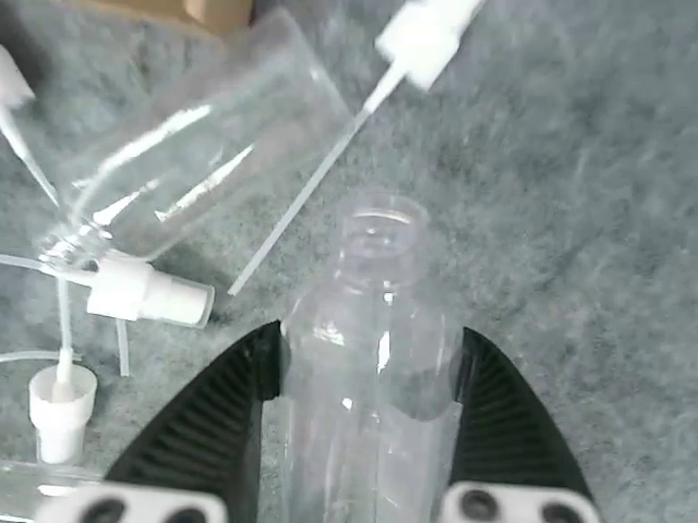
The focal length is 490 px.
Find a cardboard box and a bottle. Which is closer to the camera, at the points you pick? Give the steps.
Cardboard box: pixel (219, 16), depth ≈ 14.0 cm
Bottle: pixel (236, 125), depth ≈ 18.6 cm
Comparison: 14.0 < 18.6
Answer: cardboard box
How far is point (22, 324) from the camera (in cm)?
20.8
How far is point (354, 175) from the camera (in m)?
0.191
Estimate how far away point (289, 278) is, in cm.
20.3
